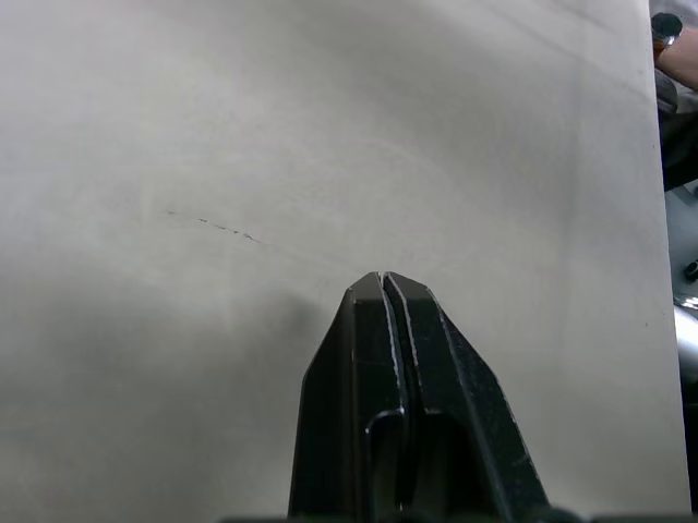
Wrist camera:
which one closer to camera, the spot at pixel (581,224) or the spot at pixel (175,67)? The spot at pixel (175,67) is closest.
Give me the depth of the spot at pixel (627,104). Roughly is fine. 9 inches.
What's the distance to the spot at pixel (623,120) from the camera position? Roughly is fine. I'd estimate 9 inches.
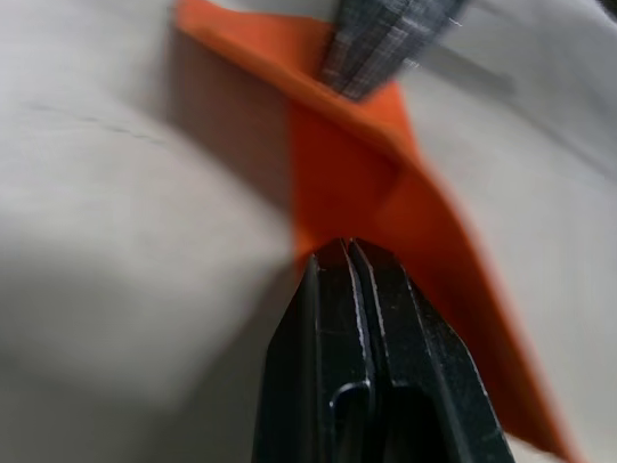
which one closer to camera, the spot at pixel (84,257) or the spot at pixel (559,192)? The spot at pixel (84,257) is closest.
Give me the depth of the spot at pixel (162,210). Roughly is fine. 4 inches.
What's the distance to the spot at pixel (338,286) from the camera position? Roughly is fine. I'd estimate 3 inches.
